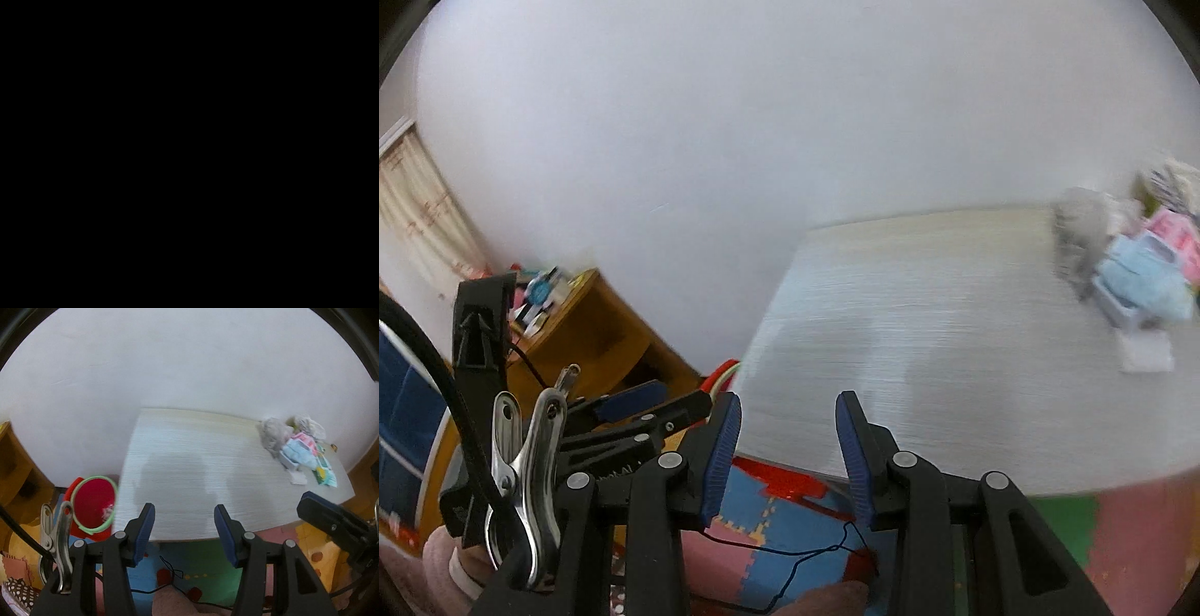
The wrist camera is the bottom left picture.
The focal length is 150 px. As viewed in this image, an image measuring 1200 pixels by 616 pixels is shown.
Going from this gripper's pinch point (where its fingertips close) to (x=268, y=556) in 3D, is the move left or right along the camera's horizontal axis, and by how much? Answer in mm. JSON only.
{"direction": "right", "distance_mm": 45}

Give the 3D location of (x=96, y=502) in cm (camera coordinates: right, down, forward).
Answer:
(-44.5, 16.2, 61.7)

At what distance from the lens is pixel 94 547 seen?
0.066 m

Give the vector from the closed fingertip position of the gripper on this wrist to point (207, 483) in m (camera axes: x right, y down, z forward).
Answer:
(0.046, -0.007, 0.172)

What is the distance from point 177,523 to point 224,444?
0.244 m

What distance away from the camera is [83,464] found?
0.621 m

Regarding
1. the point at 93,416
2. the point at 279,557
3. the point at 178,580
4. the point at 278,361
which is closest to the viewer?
the point at 279,557

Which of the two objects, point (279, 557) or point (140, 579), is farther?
point (140, 579)

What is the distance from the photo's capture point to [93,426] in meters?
0.461

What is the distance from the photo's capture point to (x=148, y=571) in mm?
703

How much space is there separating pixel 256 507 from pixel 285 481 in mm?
151

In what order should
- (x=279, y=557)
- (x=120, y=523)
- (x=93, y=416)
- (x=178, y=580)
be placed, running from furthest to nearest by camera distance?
1. (x=178, y=580)
2. (x=93, y=416)
3. (x=120, y=523)
4. (x=279, y=557)

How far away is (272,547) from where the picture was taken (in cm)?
6.3

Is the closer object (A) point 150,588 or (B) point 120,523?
(B) point 120,523

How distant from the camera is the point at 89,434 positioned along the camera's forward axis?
19.25 inches

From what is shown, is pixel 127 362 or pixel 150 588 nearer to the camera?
pixel 127 362

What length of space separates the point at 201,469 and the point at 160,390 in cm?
27.5

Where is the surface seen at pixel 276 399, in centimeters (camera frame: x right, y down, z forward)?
(34.4, -26.6, 42.5)

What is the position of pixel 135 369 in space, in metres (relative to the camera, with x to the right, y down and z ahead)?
(-0.144, -0.289, 0.329)

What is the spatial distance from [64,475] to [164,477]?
2.682ft

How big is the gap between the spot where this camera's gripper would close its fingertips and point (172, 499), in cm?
14.2

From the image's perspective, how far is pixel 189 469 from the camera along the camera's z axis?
1.036 feet

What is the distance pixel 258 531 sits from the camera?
255mm

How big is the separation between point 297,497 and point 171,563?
779 mm

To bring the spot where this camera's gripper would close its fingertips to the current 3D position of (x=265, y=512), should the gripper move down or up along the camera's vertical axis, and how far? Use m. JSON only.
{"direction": "down", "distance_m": 0.059}

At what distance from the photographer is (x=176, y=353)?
308 millimetres

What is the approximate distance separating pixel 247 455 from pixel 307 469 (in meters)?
0.286
